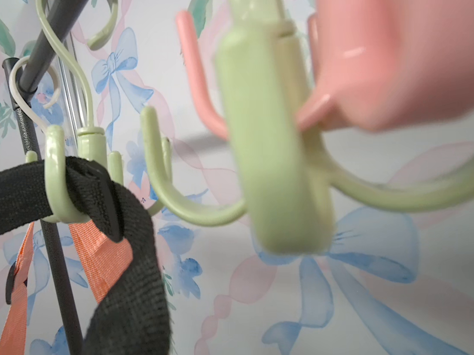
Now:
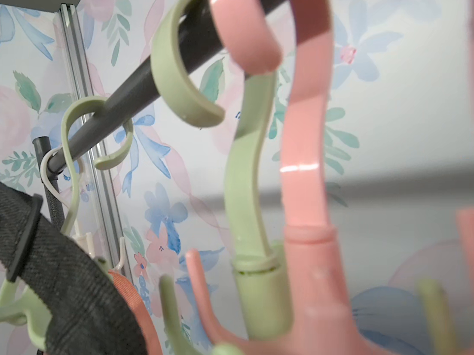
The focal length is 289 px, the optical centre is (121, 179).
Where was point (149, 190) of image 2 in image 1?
[131, 139]
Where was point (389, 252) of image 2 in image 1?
[378, 168]
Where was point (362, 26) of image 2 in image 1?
out of view
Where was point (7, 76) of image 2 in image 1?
out of view
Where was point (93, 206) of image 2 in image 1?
hidden
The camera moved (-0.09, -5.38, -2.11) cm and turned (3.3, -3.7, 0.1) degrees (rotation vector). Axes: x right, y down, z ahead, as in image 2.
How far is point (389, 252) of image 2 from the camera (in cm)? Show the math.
Same point in image 1: (378, 168)
Lens distortion: small, but non-square pixels can throw off triangulation
Depth by eye ≈ 24.6 cm
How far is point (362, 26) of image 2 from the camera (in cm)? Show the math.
Same point in image 1: out of view, so can't triangulate
Depth by eye ≈ 24.5 cm
